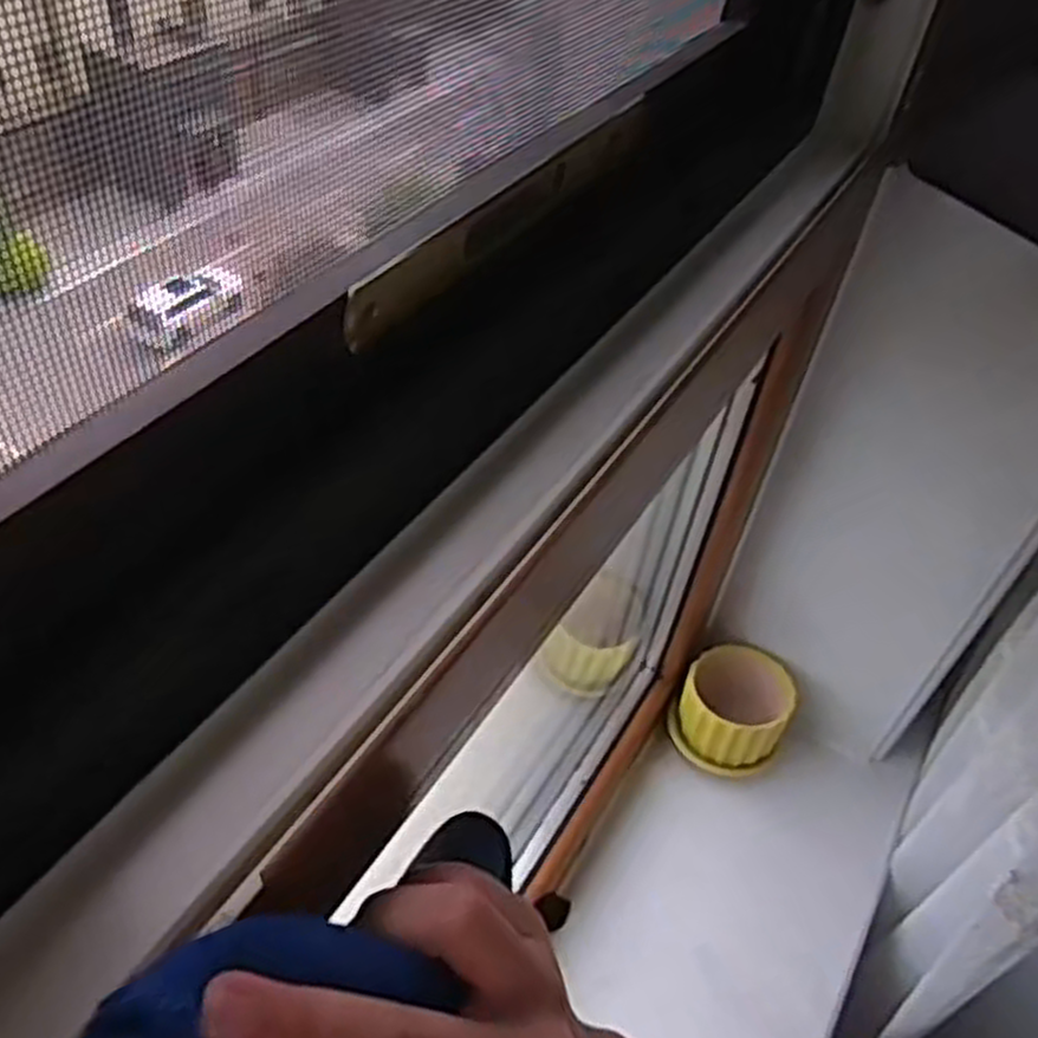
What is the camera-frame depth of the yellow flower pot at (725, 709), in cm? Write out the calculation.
Edge pixels: (761, 648), (701, 769)
Real span across the line of sight ≈ 11.2 cm
Span in pixels = √((761 - 701)² + (769 - 648)²) = 135 px
Focal length ≈ 920 px
Depth = focal length · real span / span in pixels = 920 · 11.2 / 135 = 76.3 cm
